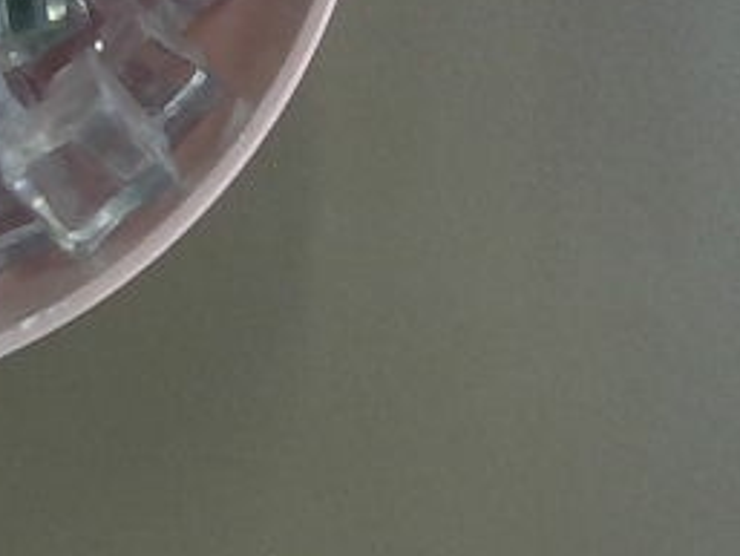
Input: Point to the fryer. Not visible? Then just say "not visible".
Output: not visible
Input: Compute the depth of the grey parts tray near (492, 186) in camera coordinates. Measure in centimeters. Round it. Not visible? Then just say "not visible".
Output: not visible
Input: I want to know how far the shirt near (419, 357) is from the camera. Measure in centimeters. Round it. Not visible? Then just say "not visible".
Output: not visible
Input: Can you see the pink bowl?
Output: yes
